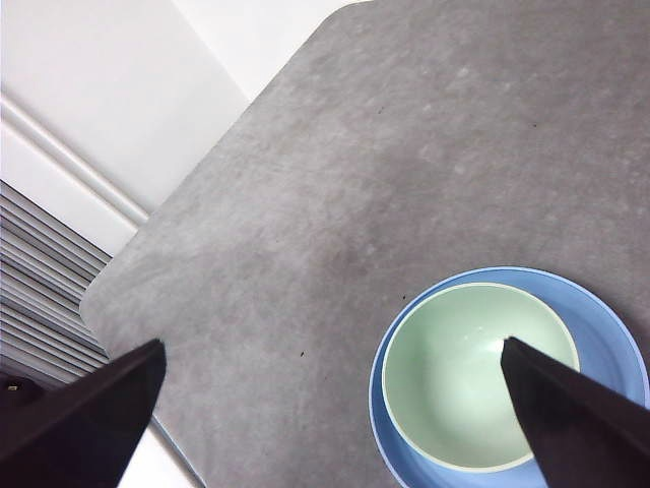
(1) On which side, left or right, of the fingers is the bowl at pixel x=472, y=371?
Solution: right
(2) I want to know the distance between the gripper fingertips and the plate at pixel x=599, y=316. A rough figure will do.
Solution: 11 inches
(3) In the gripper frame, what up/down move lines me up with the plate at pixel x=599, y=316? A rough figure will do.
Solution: down by 4 inches
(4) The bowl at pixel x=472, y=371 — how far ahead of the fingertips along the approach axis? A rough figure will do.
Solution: 8 inches
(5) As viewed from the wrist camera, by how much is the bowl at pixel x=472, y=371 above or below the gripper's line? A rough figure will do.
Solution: down by 6 inches
